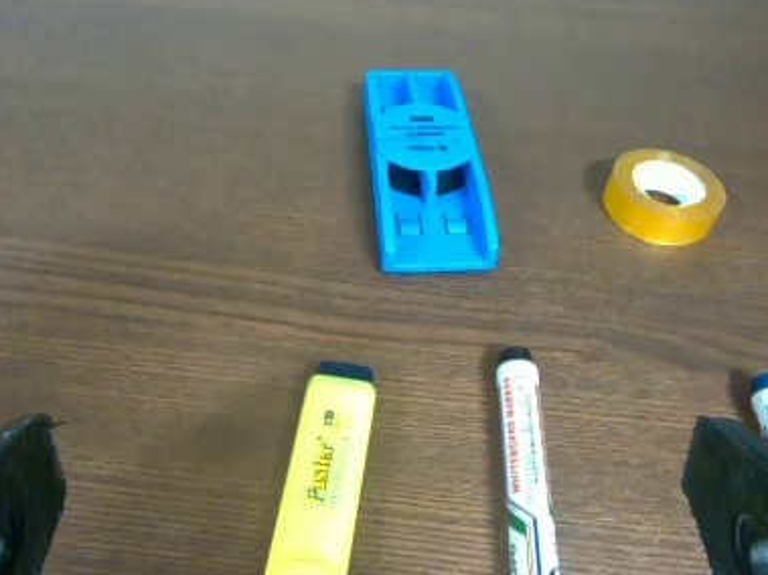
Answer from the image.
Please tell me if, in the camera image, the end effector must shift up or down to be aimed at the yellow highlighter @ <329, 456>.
Down.
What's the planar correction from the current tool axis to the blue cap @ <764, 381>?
0.151 m to the right, 0.098 m down.
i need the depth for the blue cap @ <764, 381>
0.258 m.
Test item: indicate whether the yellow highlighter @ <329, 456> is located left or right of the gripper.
Left.
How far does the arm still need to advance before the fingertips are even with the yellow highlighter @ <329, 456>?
0.099 m.
